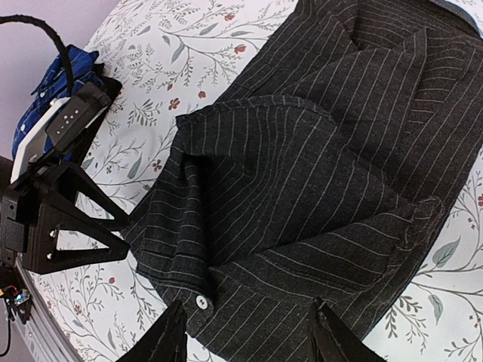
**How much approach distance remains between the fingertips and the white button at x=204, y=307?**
Approx. 57 mm.

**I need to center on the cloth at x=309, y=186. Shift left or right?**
Right.

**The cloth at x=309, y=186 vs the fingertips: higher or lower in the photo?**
Higher.

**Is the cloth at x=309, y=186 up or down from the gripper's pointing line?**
Up.

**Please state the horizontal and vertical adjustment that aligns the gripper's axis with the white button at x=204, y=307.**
Left: 30 mm, then down: 75 mm.

